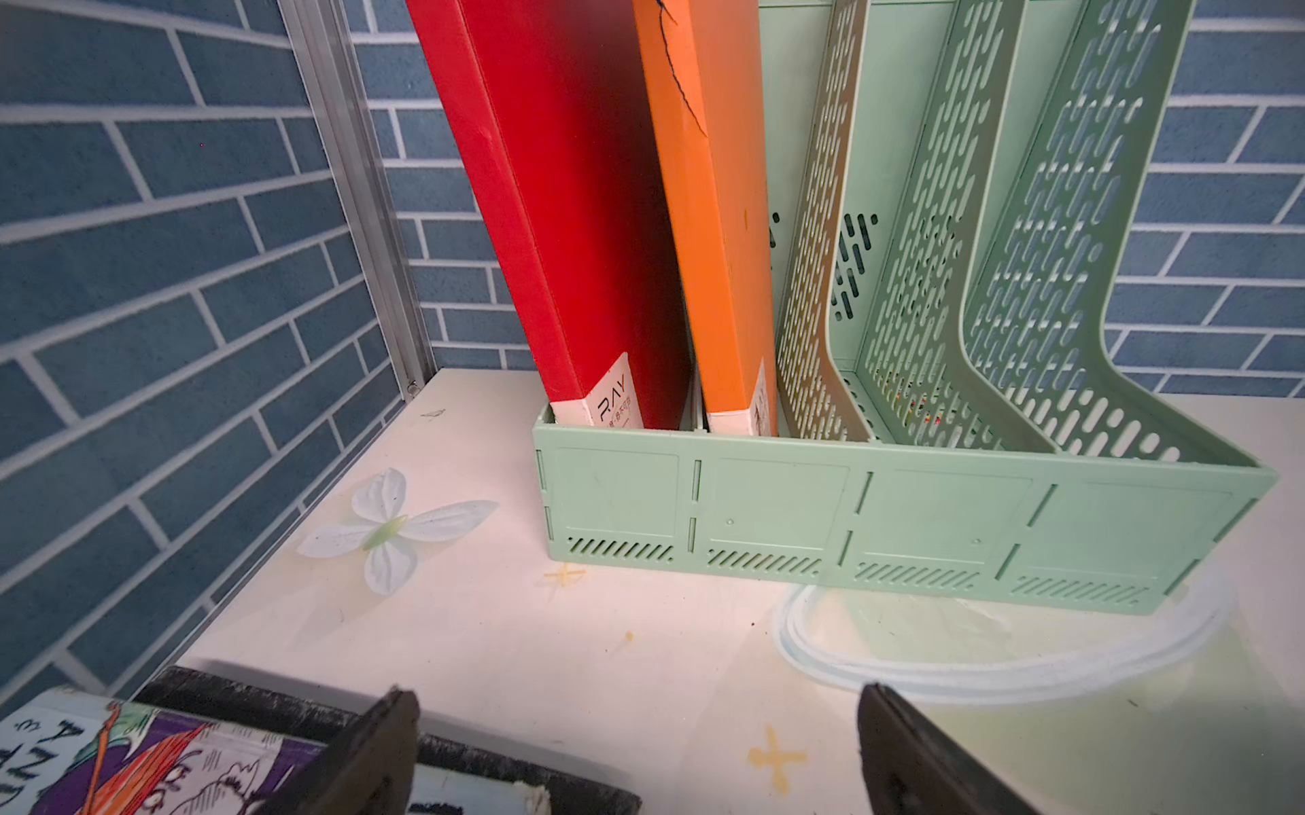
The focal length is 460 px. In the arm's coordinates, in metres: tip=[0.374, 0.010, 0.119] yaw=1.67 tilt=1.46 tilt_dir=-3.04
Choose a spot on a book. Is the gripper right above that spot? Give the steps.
Book: pixel (537, 72)
Where the gripper would land: below the image
Offset right in the image ≈ -0.043 m
Offset up in the image ≈ 0.184 m
Image right, in the arm's axes = (cos(yaw), sin(yaw)) = (cos(1.67), sin(1.67)) = (-0.099, 0.995)
Image up, in the arm's axes = (-sin(yaw), cos(yaw)) = (-0.995, -0.099)
Move = offset right × image right + offset up × image up = -0.043 × (-0.099, 0.995) + 0.184 × (-0.995, -0.099) = (-0.179, -0.061) m
Goal = tip + move = (0.374, 0.010) + (-0.179, -0.061) = (0.195, -0.051) m
Length of the move = √((-0.179)² + (-0.061)²) = 0.189 m
Lined up (within 0.02 m)? 0.189 ≥ 0.02, so no
